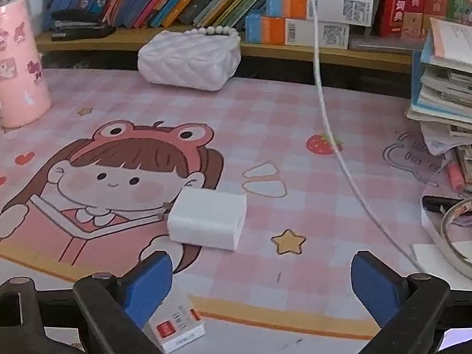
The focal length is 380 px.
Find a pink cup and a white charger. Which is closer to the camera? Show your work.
Pink cup: pixel (13, 64), depth ≈ 37.8 cm
White charger: pixel (209, 220), depth ≈ 26.1 cm
Compare the depths: 26.1 < 37.8
Closer: white charger
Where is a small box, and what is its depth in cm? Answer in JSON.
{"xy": [178, 325], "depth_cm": 20.5}
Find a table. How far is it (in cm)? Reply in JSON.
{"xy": [375, 115], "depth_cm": 43.0}
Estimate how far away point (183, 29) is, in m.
0.579
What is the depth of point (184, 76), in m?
0.456
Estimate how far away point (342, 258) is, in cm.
26.4
